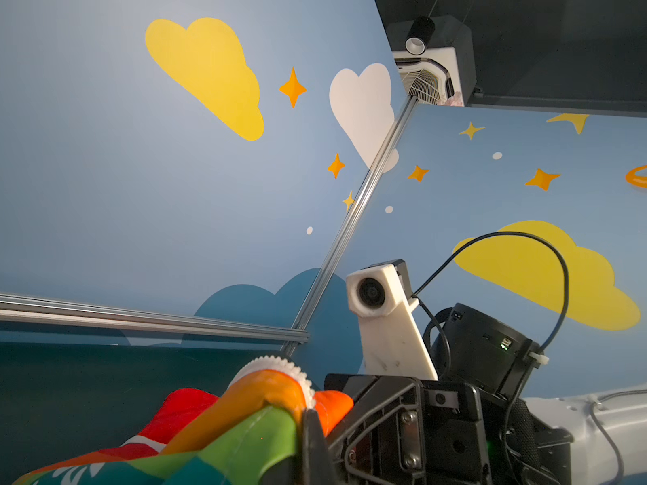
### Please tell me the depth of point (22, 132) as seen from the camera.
12.6 inches

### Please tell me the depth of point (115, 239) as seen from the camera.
16.9 inches

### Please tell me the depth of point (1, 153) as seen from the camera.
12.3 inches

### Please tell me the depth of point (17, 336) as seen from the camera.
14.4 inches

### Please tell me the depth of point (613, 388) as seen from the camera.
21.7 inches

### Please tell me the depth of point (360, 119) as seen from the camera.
31.6 inches

